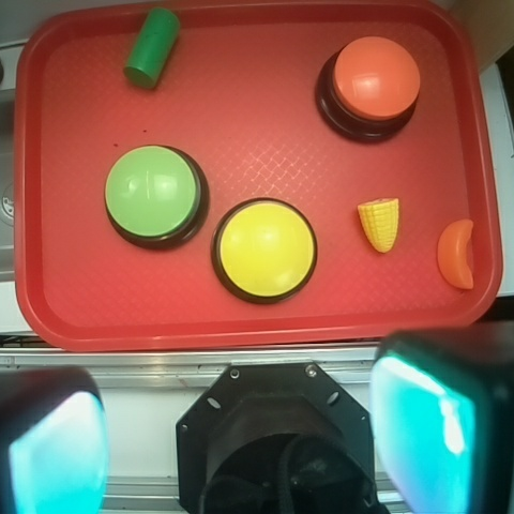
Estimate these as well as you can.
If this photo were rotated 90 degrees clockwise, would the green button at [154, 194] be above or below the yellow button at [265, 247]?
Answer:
above
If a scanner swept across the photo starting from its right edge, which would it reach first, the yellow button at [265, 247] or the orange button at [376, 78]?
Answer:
the orange button
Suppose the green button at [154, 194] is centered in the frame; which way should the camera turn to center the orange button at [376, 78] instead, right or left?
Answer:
right
